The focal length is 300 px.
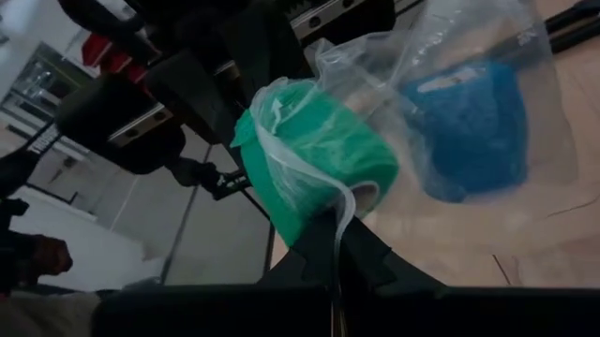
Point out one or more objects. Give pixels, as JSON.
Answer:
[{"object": "fuzzy blue roll", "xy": [474, 126]}]

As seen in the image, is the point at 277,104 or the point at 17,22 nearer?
the point at 277,104

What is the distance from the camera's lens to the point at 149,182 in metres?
3.852

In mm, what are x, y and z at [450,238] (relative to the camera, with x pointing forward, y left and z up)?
(463, -228, -104)

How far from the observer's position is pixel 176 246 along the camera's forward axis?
2564 millimetres

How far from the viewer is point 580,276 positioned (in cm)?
34.6

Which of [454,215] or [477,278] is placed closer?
[477,278]

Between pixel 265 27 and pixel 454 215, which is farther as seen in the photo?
pixel 454 215

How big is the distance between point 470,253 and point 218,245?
78.60 inches

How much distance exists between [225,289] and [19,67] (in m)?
5.489

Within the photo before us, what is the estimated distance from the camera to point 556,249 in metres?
0.373

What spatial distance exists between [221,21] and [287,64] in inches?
1.47

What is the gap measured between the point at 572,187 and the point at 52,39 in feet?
17.946

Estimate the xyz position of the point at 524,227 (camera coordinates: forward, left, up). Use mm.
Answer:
(407, -301, -78)

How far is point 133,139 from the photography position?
0.172m

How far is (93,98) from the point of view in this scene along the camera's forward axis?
0.157m

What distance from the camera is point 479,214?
0.455 meters

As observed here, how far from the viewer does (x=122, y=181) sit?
4.169m
